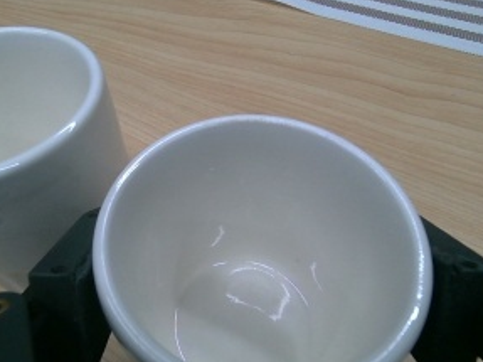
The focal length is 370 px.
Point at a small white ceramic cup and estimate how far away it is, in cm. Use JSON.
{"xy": [263, 256], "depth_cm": 11.3}
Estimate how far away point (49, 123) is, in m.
0.124
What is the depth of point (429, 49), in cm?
22.2
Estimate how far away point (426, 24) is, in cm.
23.8
